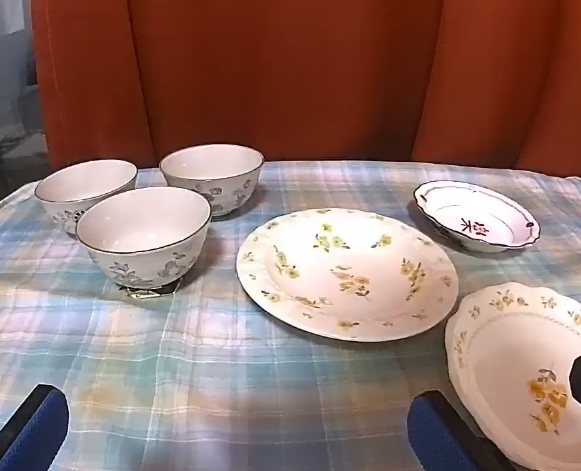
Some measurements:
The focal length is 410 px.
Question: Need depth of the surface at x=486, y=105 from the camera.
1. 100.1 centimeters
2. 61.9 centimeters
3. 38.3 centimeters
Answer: 2

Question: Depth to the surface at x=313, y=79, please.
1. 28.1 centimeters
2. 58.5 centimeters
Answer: 2

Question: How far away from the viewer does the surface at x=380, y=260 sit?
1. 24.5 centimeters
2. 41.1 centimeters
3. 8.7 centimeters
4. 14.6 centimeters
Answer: 2

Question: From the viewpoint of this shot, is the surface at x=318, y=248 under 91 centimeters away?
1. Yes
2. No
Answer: 1

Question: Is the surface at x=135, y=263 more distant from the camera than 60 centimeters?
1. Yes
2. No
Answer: 2

